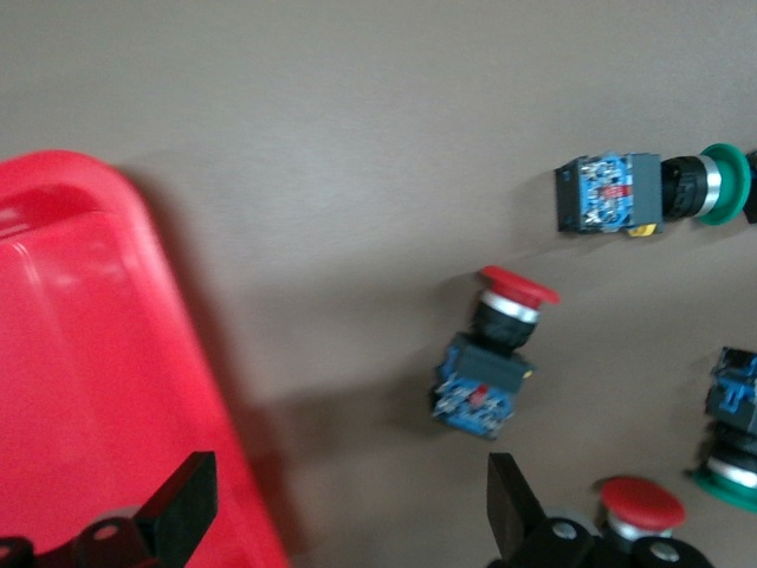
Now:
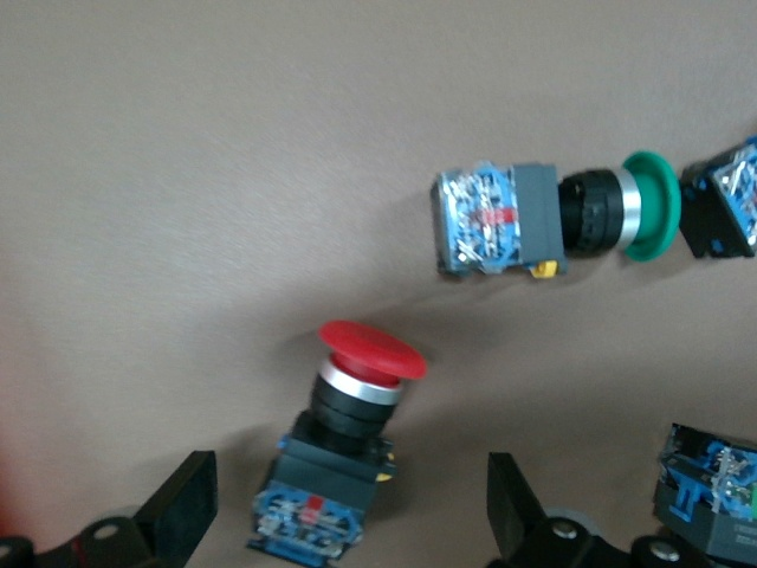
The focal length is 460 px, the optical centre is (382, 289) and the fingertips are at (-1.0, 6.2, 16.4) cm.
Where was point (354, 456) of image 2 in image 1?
[509, 359]
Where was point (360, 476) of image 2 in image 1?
[514, 372]
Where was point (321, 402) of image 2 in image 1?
[486, 320]
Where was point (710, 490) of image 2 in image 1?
[752, 389]
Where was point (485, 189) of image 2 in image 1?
[609, 172]
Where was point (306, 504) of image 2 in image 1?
[477, 390]
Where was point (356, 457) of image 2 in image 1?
[510, 359]
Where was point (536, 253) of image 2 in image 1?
[643, 218]
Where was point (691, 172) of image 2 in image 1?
[753, 157]
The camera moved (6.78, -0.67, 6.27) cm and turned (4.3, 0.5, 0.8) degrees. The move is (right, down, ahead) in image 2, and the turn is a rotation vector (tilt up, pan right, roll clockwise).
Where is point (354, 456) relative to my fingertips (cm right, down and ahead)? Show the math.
Same point in image 1: (509, 359)
Lens distortion: small
Corrected for the turn = (509, 359) rotated by (-4.3, -0.5, -0.8) degrees = (508, 393)
Parallax in x = 508 - 354 = 154 px
Pixels from centre = 508 - 382 = 126 px
Depth = (focal length * move right - pixels from centre * move ahead) / parallax = (460 * 6.78 - 126 * 6.27) / 154 = (3118.8 - 790.02) / 154 = 2328.78 / 154 = 15.1 cm
Right of the camera = (x - centre x) * depth / focal length = (354 - 382) * 15.1 / 460 = -0.9 cm
Down from the camera = (y - centre y) * depth / focal length = (456 - 289) * 15.1 / 460 = 5.5 cm
Offset = (right, down, depth) - fingertips = (-0.9, 5.5, 15.1) - (-1.0, 6.2, 16.4) = (0.1, -0.7, -1.3) cm
Between the fingers? yes
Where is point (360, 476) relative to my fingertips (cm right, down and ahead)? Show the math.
Same point in image 1: (514, 372)
Lens distortion: small
Corrected for the turn = (514, 372) rotated by (-4.3, -0.5, -0.8) degrees = (513, 406)
Parallax in x = 513 - 360 = 153 px
Pixels from centre = 513 - 382 = 131 px
Depth = (focal length * move right - pixels from centre * move ahead) / parallax = (460 * 6.78 - 131 * 6.27) / 153 = (3118.8 - 821.37) / 153 = 2297.43 / 153 = 15.0 cm
Right of the camera = (x - centre x) * depth / focal length = (360 - 382) * 15.0 / 460 = -0.7 cm
Down from the camera = (y - centre y) * depth / focal length = (476 - 289) * 15.0 / 460 = 6.1 cm
Offset = (right, down, depth) - fingertips = (-0.7, 6.1, 15.0) - (-1.0, 6.2, 16.4) = (0.3, -0.1, -1.4) cm
Between the fingers? yes
